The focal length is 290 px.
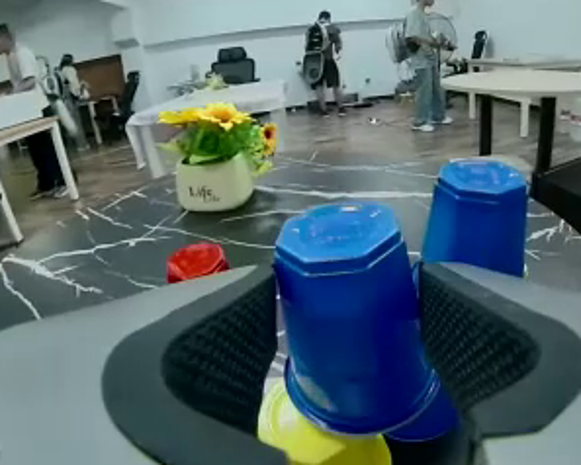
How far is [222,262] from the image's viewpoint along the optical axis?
0.819 feet

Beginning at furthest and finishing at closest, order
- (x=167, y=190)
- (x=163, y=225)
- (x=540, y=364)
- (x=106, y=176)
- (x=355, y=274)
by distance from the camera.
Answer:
(x=106, y=176), (x=167, y=190), (x=163, y=225), (x=355, y=274), (x=540, y=364)

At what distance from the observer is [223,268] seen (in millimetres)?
251

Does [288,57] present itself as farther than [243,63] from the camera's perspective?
Yes

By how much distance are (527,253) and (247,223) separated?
368mm

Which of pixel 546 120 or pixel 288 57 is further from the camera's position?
pixel 288 57

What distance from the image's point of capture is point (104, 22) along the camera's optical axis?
12.766 feet

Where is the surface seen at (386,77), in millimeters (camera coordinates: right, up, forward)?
(1690, 2716, 4554)

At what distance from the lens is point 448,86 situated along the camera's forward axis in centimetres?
128.5

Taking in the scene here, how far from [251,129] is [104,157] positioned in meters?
4.253

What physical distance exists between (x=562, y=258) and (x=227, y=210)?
46.5 cm

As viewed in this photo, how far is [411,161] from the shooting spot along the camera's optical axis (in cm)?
54.7

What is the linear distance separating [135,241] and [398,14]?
5.468m

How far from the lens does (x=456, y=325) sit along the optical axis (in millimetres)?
79

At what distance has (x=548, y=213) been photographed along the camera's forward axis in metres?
0.318

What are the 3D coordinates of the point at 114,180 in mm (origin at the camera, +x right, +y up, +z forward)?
(-1840, 430, 2948)

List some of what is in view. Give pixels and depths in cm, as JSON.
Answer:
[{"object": "blue cup", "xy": [351, 311], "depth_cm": 9.9}]

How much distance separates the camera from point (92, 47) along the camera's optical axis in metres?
4.108
